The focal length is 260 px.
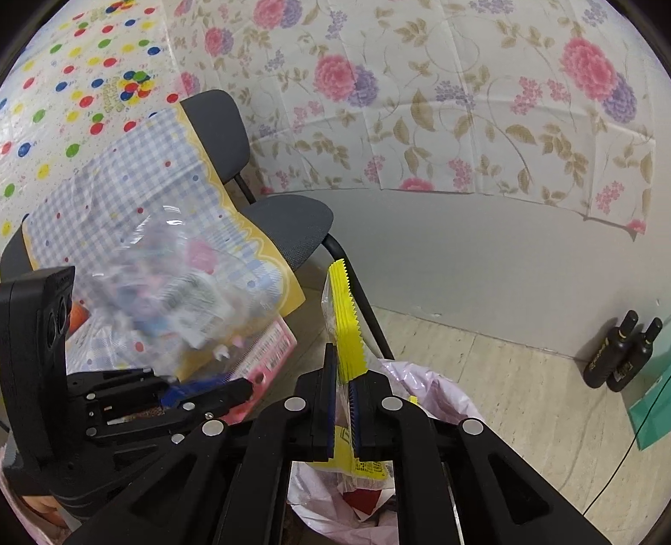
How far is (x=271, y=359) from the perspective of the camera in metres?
0.177

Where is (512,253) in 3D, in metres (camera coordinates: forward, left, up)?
(0.462, -0.370, 0.044)

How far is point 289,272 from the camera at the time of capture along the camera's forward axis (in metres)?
0.322

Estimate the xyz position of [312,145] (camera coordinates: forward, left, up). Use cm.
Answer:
(60.0, 5.7, 31.8)

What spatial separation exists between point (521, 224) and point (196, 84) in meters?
1.052

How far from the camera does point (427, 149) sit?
44.9 cm

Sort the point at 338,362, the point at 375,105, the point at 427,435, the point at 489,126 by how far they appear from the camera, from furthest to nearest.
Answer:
the point at 375,105 > the point at 489,126 > the point at 338,362 > the point at 427,435

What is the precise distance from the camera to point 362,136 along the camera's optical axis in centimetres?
51.1

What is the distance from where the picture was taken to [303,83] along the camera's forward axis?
49.1 cm

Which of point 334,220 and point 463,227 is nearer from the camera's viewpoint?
point 463,227

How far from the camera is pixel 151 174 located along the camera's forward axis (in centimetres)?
48.7

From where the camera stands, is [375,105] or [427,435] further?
[375,105]

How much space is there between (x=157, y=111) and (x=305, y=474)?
108.8 centimetres

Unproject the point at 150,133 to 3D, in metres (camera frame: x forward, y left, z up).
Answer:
(0.467, 0.459, 0.355)

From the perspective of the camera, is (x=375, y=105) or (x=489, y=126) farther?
(x=375, y=105)

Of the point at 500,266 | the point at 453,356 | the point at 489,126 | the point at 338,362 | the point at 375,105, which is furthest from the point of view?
the point at 453,356

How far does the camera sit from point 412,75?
1.190 ft

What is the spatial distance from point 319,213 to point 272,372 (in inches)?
10.68

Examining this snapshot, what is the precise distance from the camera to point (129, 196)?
469 millimetres

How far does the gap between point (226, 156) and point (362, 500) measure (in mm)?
765

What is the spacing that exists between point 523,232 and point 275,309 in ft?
1.554

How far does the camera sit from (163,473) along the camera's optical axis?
0.134 feet

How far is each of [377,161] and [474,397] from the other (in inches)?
23.52
